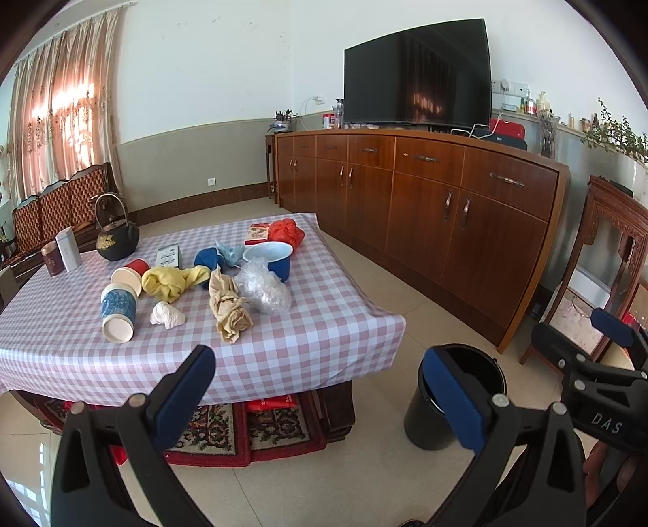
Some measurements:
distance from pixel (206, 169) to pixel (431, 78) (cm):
237.7
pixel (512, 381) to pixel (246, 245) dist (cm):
102.8
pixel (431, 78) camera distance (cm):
91.0
